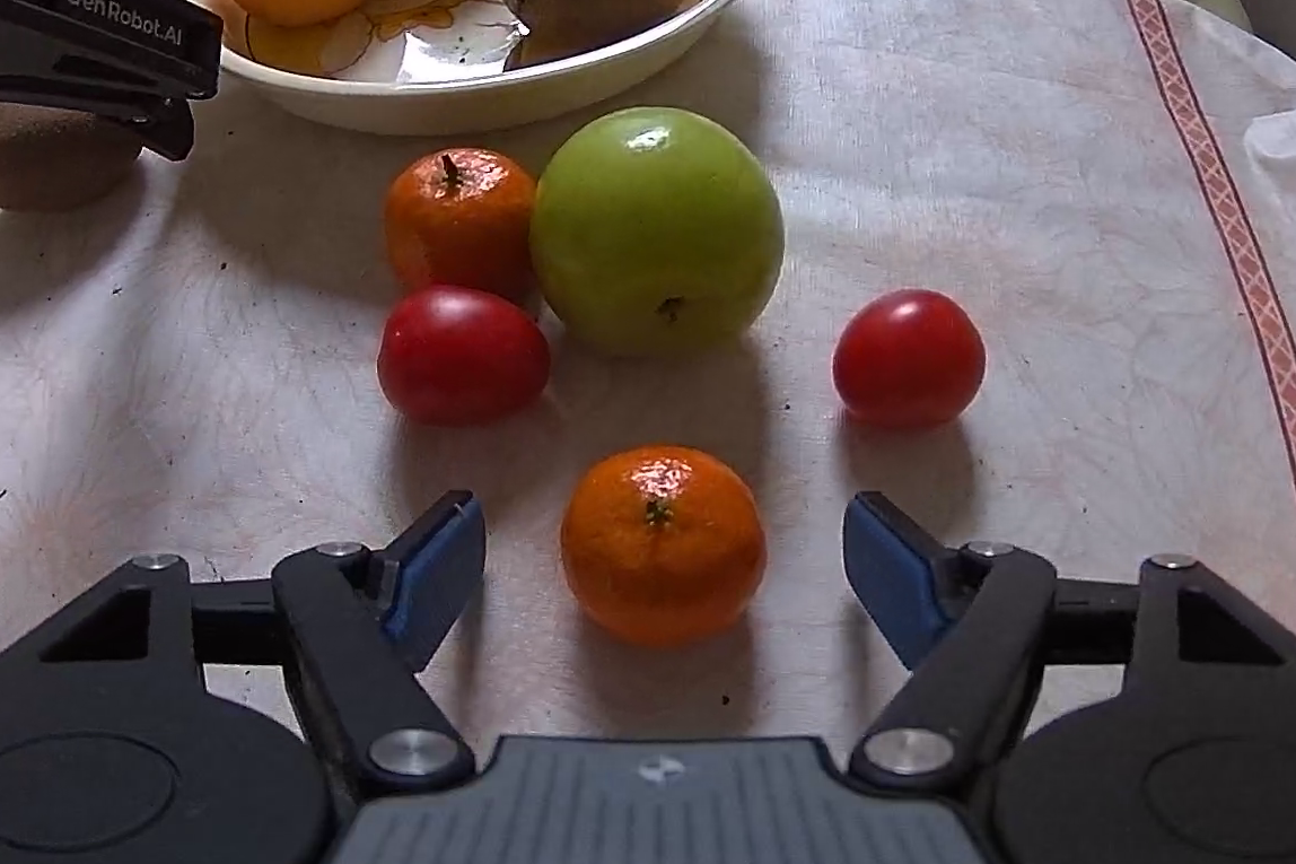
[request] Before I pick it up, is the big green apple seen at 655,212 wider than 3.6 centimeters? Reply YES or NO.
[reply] YES
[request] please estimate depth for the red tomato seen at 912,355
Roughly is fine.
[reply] I'd say 17 centimeters.
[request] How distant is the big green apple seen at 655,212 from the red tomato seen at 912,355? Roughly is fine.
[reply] Approximately 6 centimeters.
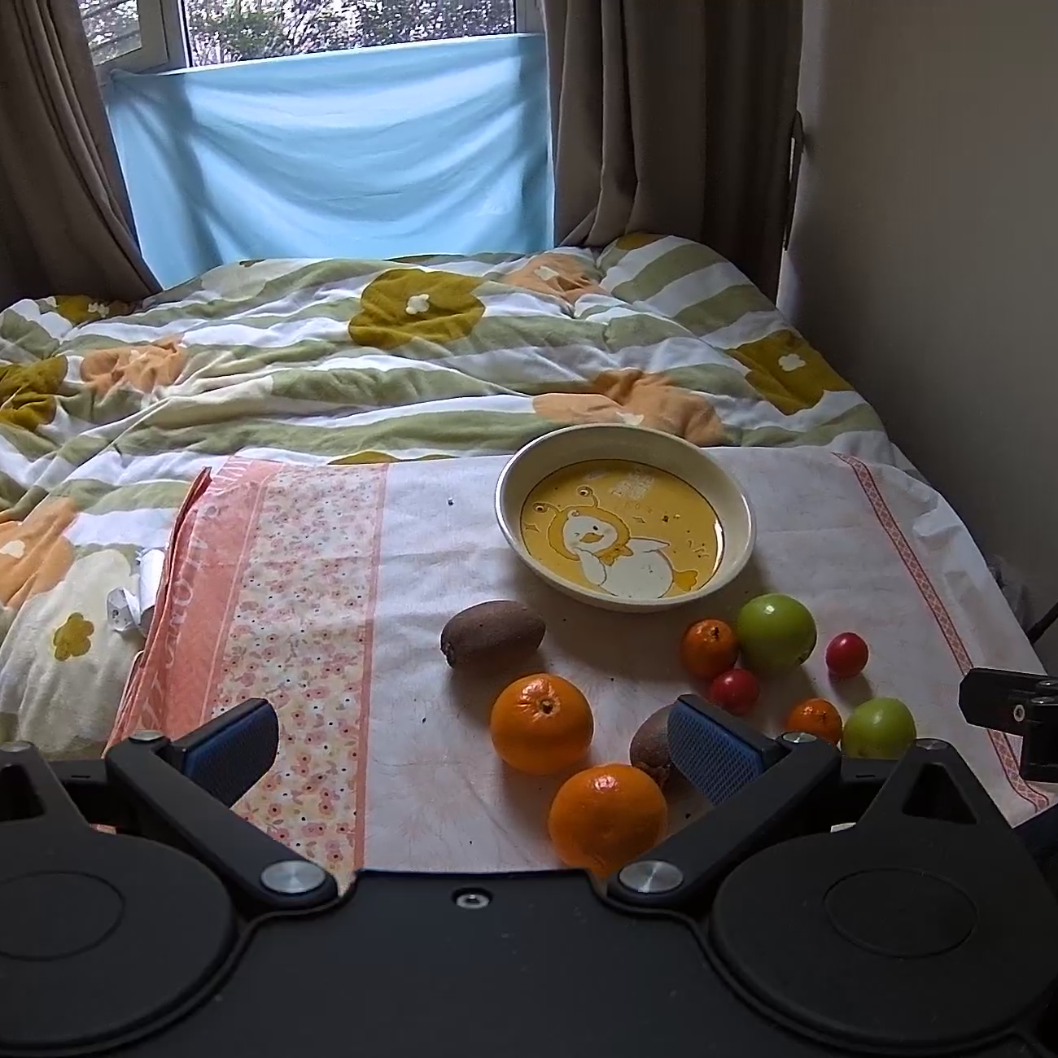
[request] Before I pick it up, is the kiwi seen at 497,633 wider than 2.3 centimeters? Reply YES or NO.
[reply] YES
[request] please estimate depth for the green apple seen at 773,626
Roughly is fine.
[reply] I'd say 35 centimeters.
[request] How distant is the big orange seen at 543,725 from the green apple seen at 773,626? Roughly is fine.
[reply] Approximately 16 centimeters.
